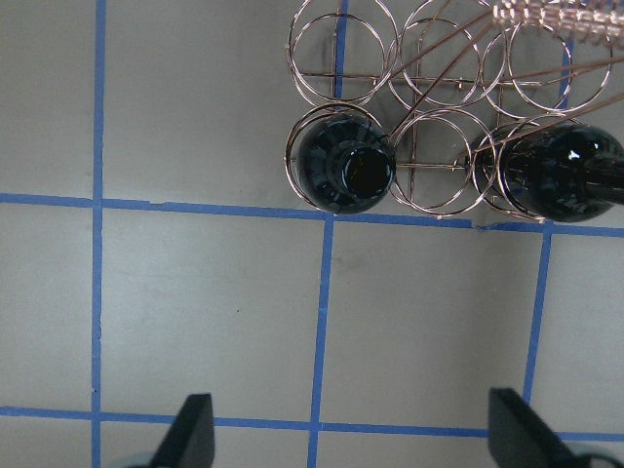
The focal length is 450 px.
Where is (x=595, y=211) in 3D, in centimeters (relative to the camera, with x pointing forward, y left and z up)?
(31.1, -19.2, 1.4)

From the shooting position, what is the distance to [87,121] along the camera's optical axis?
46.3cm

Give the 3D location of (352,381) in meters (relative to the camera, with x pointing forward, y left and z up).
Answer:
(0.504, -0.039, -0.169)

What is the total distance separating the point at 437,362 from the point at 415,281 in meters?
0.10

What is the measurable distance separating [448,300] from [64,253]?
418 millimetres

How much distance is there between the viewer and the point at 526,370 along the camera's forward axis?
1.664ft

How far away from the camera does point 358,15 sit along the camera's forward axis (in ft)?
1.50

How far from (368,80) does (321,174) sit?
0.704 feet

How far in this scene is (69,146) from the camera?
466mm

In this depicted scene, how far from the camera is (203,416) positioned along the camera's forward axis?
132 millimetres

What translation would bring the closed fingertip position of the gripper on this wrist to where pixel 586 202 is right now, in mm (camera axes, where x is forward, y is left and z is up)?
(140, -168, 79)

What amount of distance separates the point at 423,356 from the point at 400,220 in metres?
0.15

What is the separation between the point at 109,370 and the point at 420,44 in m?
0.48

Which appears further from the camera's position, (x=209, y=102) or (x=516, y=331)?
(x=516, y=331)

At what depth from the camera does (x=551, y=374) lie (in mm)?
508

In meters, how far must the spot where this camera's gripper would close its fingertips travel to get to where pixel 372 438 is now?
0.40

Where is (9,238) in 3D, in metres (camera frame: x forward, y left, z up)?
(0.476, 0.328, -0.008)

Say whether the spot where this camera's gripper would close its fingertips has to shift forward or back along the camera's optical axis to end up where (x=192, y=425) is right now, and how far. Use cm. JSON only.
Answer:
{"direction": "back", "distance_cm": 3.7}

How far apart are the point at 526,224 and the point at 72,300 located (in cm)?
49.7

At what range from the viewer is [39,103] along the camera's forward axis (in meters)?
0.46

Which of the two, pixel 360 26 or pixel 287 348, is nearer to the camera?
pixel 360 26

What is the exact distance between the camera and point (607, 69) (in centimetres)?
46.7

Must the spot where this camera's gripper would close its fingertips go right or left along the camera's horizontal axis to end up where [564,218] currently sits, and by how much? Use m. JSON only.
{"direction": "right", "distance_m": 0.168}

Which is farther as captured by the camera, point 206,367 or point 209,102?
point 206,367

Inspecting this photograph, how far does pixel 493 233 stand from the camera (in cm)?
48.7
